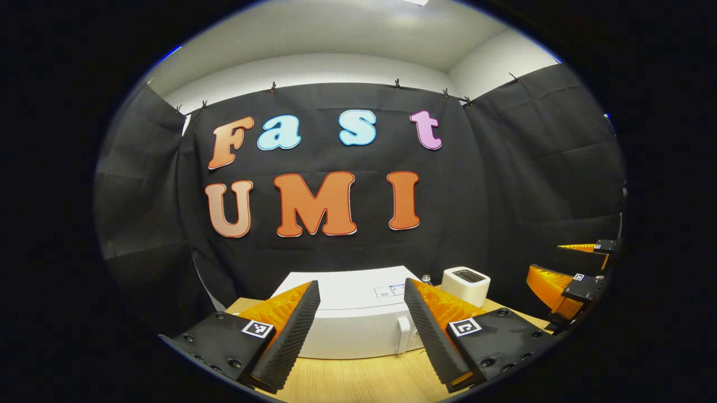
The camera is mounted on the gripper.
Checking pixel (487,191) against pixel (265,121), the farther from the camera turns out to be pixel (487,191).
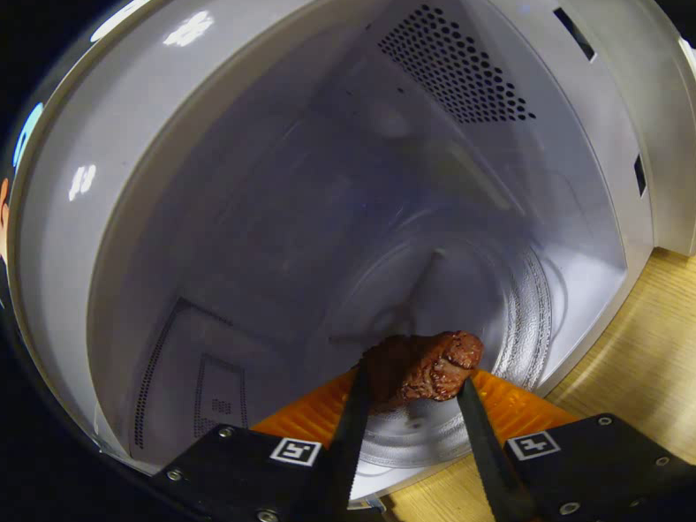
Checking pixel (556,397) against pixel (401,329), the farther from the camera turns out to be pixel (401,329).
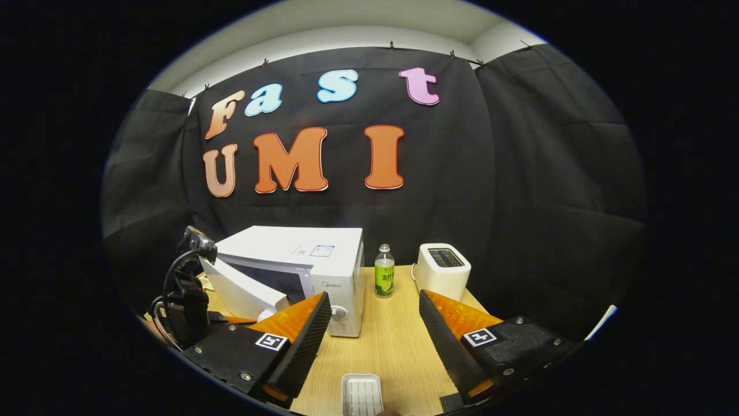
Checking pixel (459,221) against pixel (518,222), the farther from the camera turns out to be pixel (459,221).
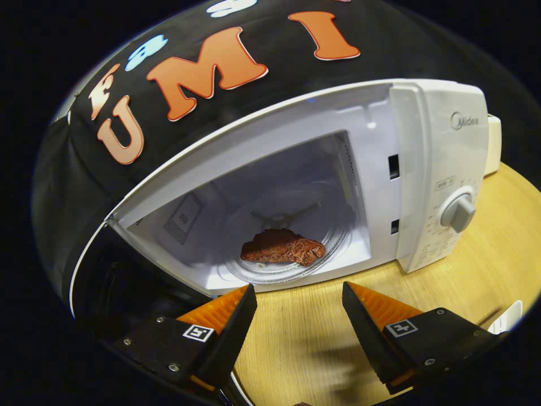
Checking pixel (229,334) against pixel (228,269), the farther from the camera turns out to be pixel (228,269).
